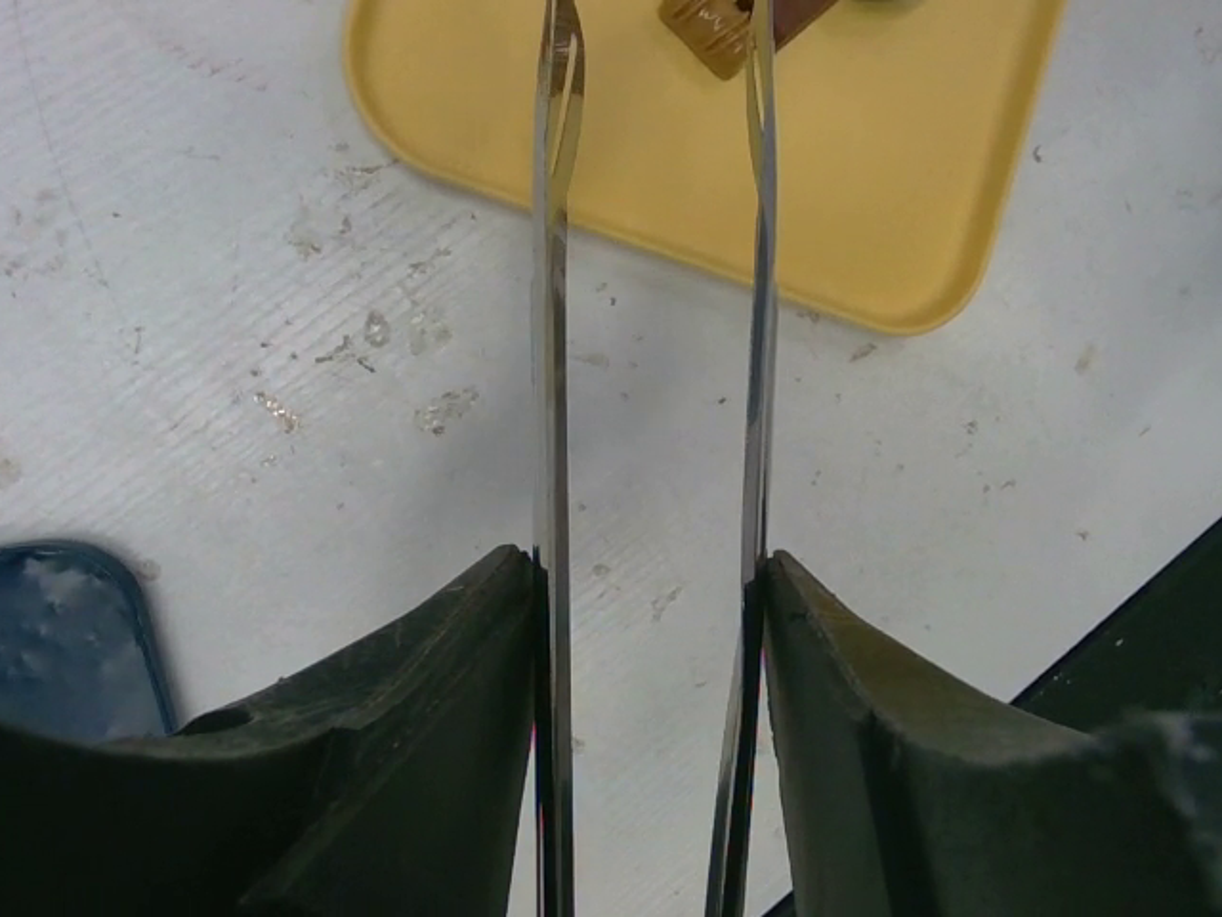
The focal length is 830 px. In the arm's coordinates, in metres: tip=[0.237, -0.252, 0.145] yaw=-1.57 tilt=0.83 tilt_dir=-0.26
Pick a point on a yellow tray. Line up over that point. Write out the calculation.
Yellow tray: at (905, 77)
Where the gripper would land: (554, 485)
Gap right in the picture ≈ 0.123 m
Gap up in the picture ≈ 0.142 m
Picture right, in the arm's axes = (cos(yaw), sin(yaw)) = (cos(-1.57), sin(-1.57)) = (0.001, -1.000)
Picture up, in the arm's axes = (-sin(yaw), cos(yaw)) = (1.000, 0.001)
Move = gap right × picture right + gap up × picture up = 0.123 × (0.001, -1.000) + 0.142 × (1.000, 0.001) = (0.142, -0.123) m
Target = tip + move = (0.237, -0.252) + (0.142, -0.123) = (0.379, -0.375) m
Length of the move = √(0.142² + (-0.123)²) = 0.188 m
Lined up before the move (within 0.02 m)? 0.188 ≥ 0.02, so no
